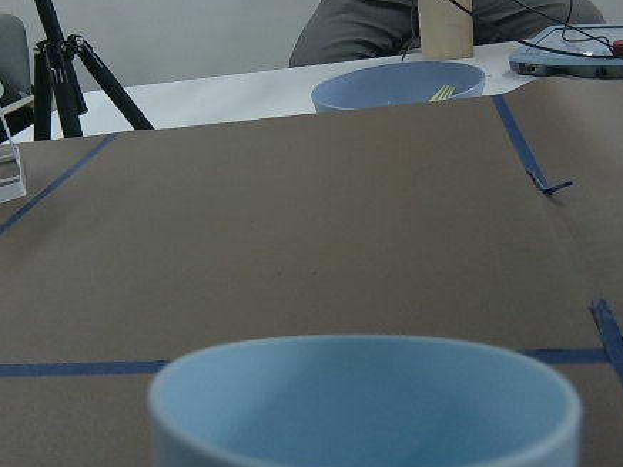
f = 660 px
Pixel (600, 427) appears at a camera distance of 259 millimetres.
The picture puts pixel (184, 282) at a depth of 401 millimetres.
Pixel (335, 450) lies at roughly 169 millimetres from the camera.
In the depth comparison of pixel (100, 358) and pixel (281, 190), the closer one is pixel (100, 358).
